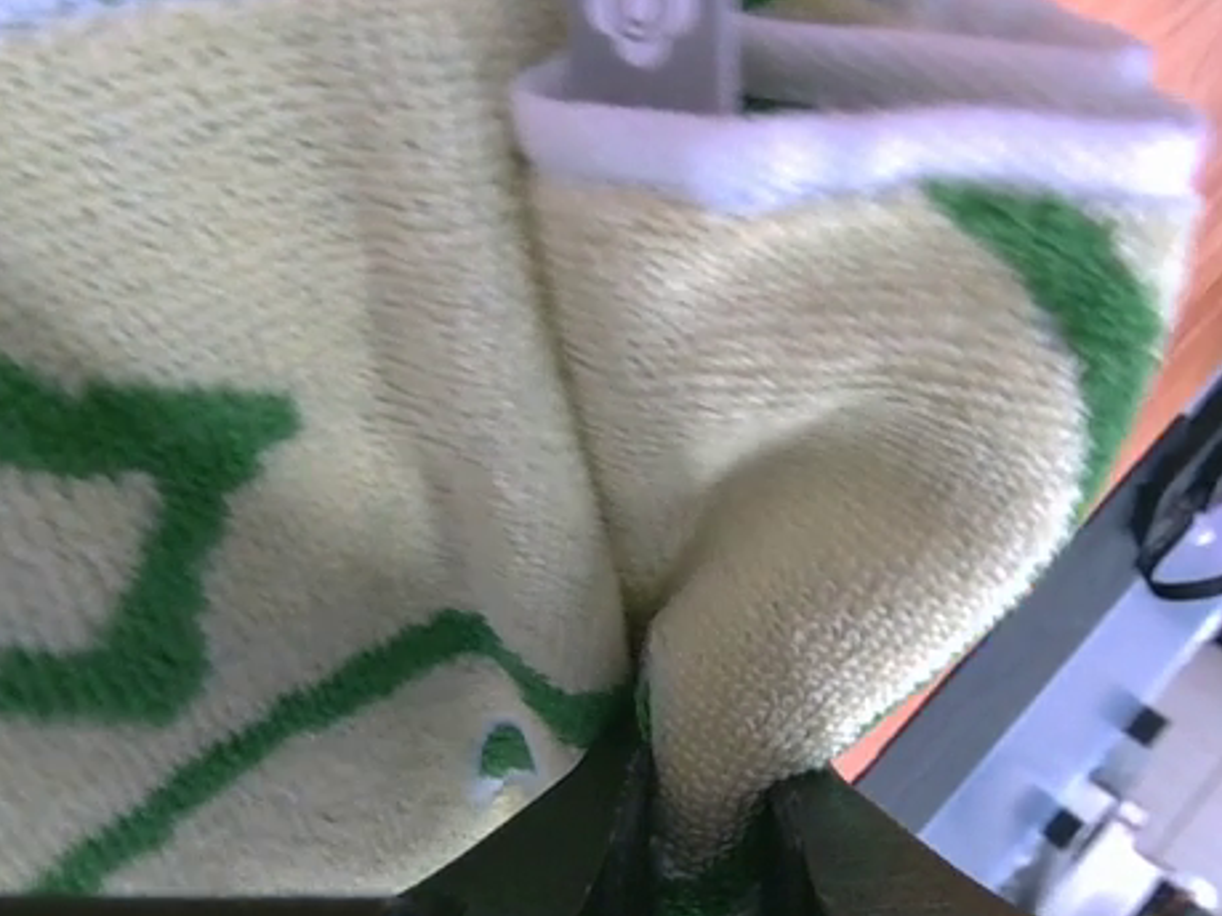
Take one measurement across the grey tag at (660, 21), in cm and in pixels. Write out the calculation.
True size: about 1.3 cm
Opposite edges: (571, 21), (733, 21)
Size in pixels = 733 - 571 = 162 px
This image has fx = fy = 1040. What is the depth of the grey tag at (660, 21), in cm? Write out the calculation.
Depth = focal length * true size / size in pixels = 1040 * 1.3 / 162 = 8.3 cm
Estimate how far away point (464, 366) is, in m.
0.09
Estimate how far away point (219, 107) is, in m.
0.07
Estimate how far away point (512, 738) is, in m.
0.12
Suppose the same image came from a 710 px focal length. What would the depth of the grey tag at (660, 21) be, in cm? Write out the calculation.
Depth = focal length * true size / size in pixels = 710 * 1.3 / 162 = 5.7 cm
